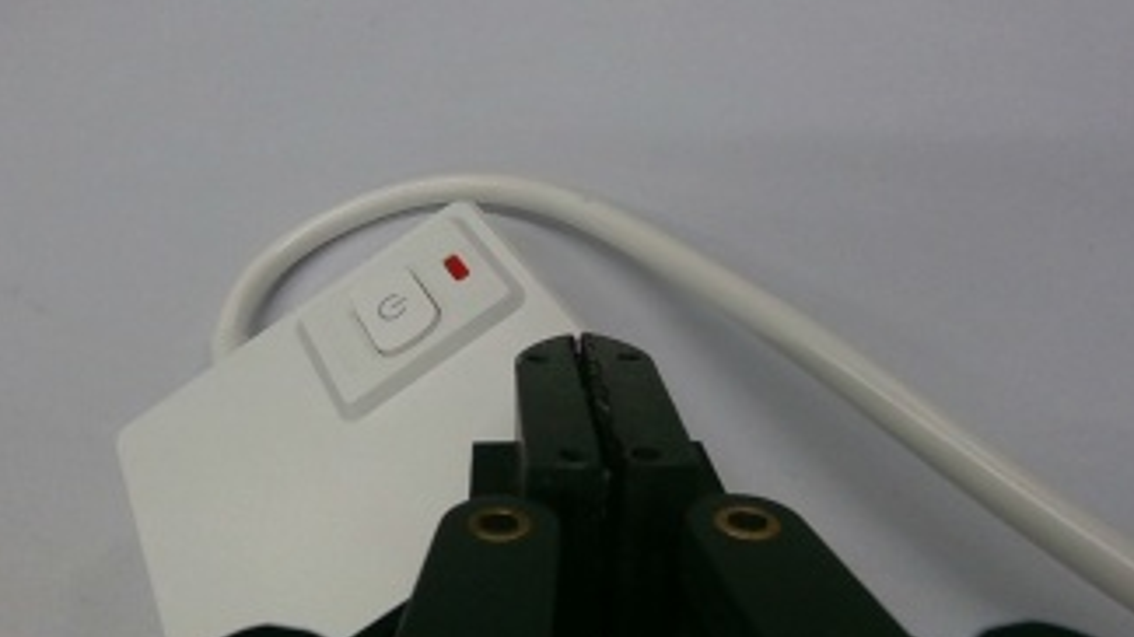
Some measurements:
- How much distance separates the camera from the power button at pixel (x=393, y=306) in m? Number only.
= 0.140
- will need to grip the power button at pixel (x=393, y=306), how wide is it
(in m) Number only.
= 0.012
